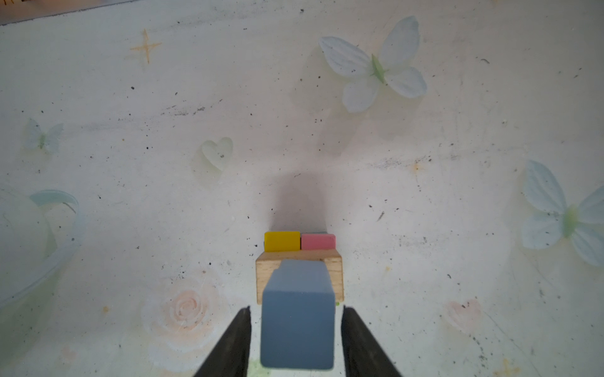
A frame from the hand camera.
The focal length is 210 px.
- In the gripper's own coordinates, how far up or down is the light blue cube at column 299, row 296 from its approach axis?
- Up 1.5 centimetres
- What lateral offset separates the light blue cube from the gripper's fingertips?
- Right 0.2 centimetres
